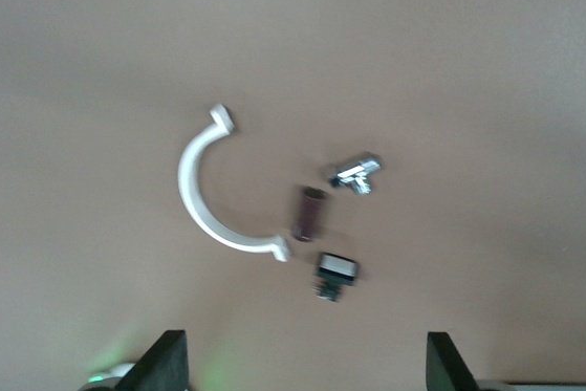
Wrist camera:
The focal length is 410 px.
Q1. Along the gripper's own up/down axis, how far is the white curved clip at (188, 170) from the gripper's pointing line?
A1. 7.0 centimetres up.

Q2. Question for the scene: gripper goes 10 centimetres ahead in its facing direction — is the white curved clip at (188, 170) still beyond it?
A2. Yes.

Q3. Looking at the image, is the white curved clip at (188, 170) situated on the gripper's left or right?
A3. Left.

